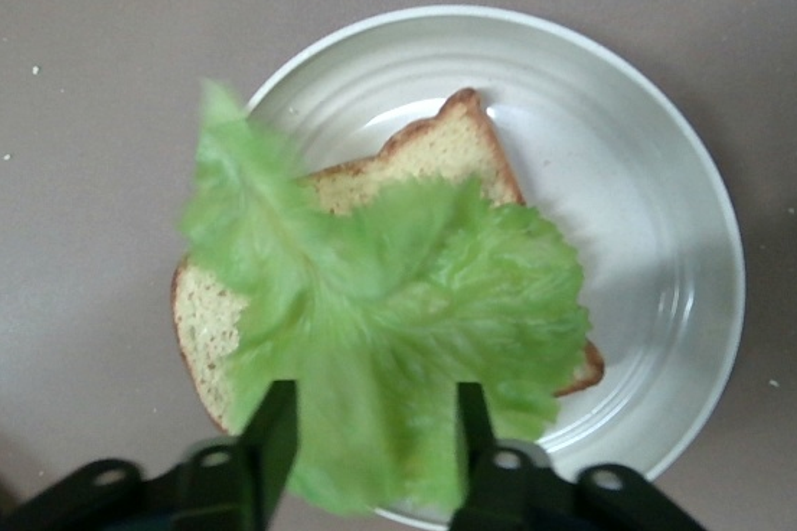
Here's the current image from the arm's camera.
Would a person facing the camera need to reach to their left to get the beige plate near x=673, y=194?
yes
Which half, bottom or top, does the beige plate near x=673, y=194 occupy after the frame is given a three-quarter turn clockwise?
top
